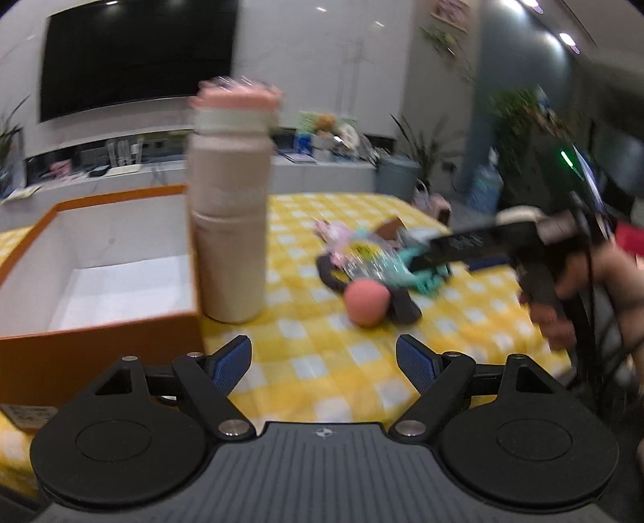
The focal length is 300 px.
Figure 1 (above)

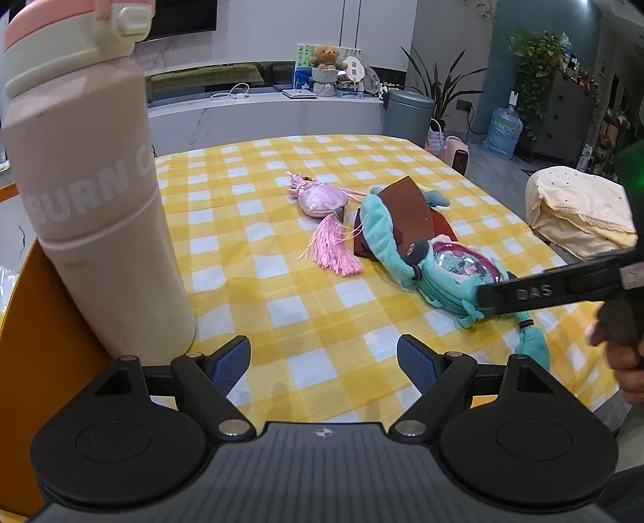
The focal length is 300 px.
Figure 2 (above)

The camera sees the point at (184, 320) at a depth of 19.0 cm.
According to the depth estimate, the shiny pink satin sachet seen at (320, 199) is 30.9 cm from the camera.
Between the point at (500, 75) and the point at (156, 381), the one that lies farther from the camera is the point at (500, 75).
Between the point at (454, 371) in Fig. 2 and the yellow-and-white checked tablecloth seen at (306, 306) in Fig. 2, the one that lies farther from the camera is the yellow-and-white checked tablecloth seen at (306, 306) in Fig. 2.
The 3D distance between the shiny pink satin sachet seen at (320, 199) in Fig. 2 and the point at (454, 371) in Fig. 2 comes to 24.9 cm.
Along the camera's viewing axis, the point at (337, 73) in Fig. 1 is 158.1 cm out.
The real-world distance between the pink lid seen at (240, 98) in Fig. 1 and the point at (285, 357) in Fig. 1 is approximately 24.2 cm.
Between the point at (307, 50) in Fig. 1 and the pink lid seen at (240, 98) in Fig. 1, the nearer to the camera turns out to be the pink lid seen at (240, 98) in Fig. 1.
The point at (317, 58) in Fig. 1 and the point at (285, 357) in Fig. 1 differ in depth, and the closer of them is the point at (285, 357) in Fig. 1.
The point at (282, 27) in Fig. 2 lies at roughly 117.6 cm from the camera.
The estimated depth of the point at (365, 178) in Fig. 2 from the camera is 40.3 cm.
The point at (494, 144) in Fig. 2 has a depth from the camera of 199.3 cm.
